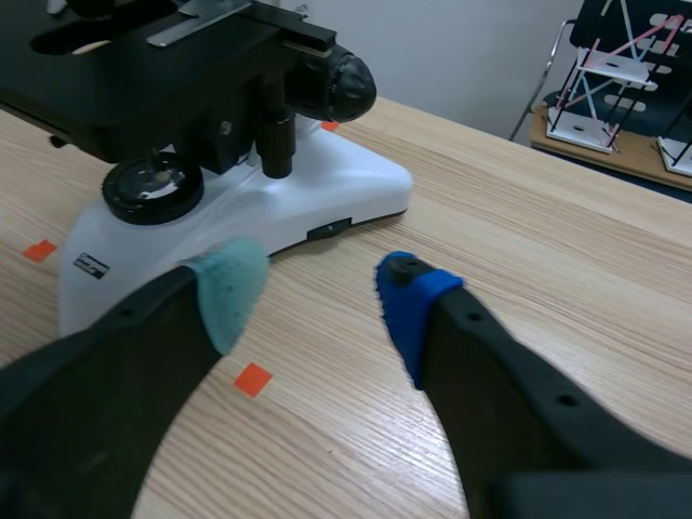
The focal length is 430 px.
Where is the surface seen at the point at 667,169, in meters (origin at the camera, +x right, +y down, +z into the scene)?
(0.749, -0.210, 0.993)

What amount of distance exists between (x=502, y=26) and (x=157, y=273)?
4.032 ft

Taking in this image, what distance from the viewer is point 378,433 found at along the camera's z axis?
0.895 ft

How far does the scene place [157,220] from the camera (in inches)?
10.83

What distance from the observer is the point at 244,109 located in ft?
0.977

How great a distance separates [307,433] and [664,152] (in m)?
1.158

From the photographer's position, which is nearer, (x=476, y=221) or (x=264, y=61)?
(x=264, y=61)

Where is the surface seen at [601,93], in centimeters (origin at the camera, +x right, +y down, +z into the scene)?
(63.7, -42.0, 107.0)

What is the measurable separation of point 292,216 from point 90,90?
0.577 feet

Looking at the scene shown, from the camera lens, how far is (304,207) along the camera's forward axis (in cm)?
33.6

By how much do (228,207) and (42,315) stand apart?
158 millimetres

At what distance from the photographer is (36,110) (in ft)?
0.545

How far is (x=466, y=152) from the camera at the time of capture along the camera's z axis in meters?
0.488

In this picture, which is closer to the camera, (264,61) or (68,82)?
(68,82)

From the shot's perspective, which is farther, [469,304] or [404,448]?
[404,448]

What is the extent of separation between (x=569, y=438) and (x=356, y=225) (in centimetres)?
34.5

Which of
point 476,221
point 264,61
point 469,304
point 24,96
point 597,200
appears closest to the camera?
point 469,304

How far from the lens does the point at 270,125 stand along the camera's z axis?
26.5 centimetres

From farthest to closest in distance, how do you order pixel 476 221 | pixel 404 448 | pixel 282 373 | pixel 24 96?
pixel 476 221 → pixel 282 373 → pixel 404 448 → pixel 24 96

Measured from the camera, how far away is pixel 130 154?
170 millimetres

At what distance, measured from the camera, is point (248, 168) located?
328mm

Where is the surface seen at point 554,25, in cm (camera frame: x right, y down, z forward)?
(55.1, -63.6, 114.5)
